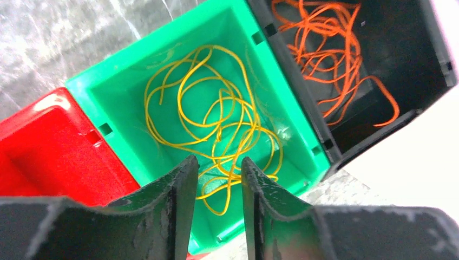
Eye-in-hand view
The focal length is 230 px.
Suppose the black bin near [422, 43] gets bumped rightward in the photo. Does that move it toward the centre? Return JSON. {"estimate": "no"}
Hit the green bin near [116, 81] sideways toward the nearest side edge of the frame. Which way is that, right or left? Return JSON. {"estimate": "left"}
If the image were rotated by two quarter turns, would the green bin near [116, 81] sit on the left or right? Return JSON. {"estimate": "right"}
